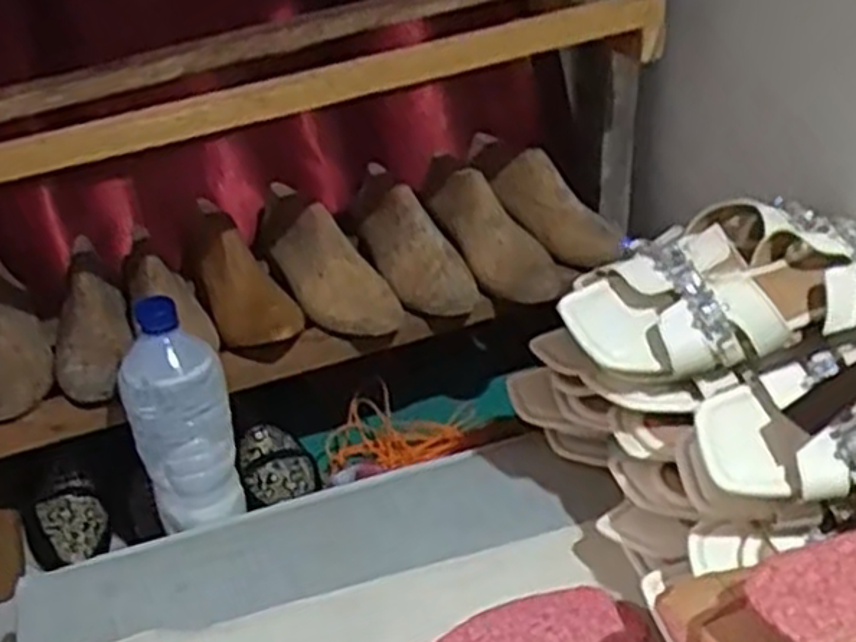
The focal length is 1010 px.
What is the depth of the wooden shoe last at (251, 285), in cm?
97.8
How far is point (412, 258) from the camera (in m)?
0.946
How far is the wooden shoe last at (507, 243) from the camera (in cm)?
97.7
